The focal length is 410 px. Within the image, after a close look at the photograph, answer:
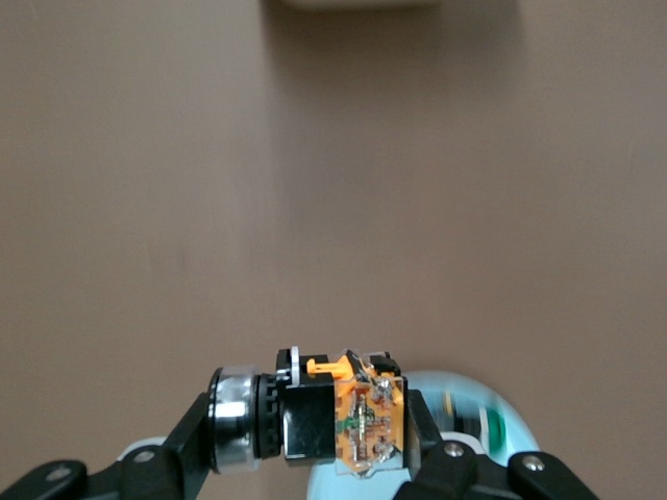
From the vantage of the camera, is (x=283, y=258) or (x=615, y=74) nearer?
(x=283, y=258)

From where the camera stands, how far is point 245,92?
36.5 cm

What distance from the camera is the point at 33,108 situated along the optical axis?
348 mm

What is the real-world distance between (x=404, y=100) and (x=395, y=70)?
0.105 ft

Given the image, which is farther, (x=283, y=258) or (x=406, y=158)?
(x=406, y=158)

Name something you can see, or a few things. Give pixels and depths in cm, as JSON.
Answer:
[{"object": "switch", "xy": [313, 417], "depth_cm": 13.1}]

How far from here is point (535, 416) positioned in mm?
329

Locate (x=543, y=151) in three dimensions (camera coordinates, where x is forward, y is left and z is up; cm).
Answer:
(37.4, -19.3, 9.6)

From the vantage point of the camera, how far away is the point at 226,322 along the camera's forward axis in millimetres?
327

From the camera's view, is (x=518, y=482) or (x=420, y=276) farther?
(x=420, y=276)

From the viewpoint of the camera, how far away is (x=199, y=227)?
1.113ft

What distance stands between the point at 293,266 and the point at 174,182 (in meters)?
0.125

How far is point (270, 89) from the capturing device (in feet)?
1.204

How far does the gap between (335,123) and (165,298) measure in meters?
0.210

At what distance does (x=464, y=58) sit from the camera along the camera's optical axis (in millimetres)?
386

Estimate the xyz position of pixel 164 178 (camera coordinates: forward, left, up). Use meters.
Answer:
(0.345, 0.148, 0.065)

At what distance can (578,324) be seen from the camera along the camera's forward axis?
0.346 m

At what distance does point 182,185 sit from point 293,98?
12.6cm
